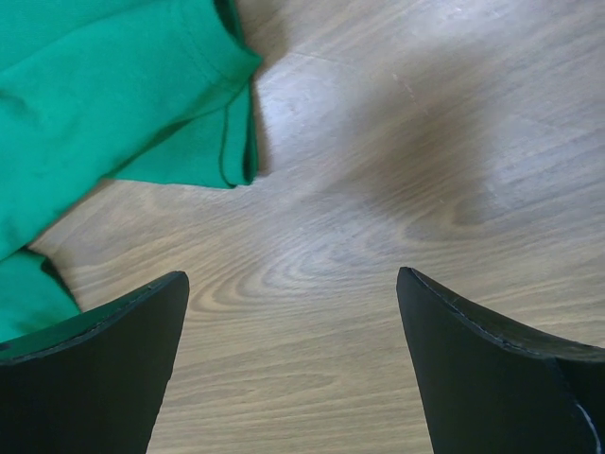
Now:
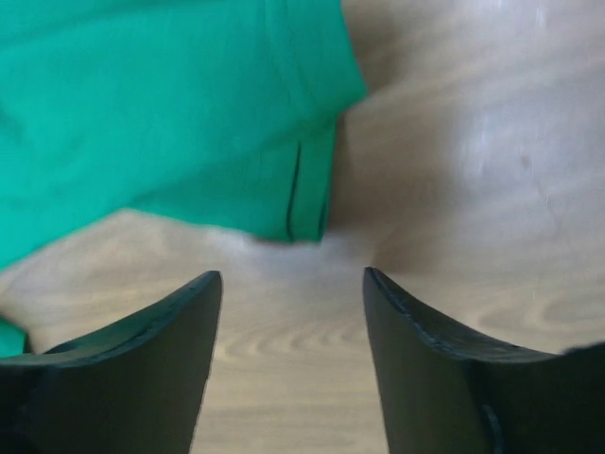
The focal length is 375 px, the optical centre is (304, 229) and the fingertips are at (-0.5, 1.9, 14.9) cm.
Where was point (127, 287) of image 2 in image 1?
[131, 251]
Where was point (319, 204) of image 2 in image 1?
[240, 153]
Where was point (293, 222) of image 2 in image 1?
[225, 172]
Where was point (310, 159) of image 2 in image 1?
[233, 116]
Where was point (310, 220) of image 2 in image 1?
[236, 169]
